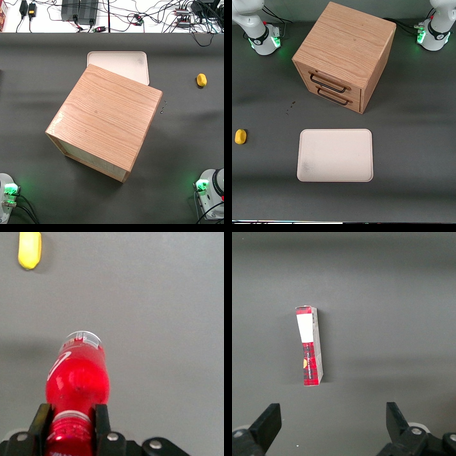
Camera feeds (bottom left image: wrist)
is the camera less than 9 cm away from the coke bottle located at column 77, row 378 No.
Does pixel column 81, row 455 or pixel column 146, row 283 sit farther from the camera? Pixel column 146, row 283.
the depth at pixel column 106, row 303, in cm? 55.1 cm.
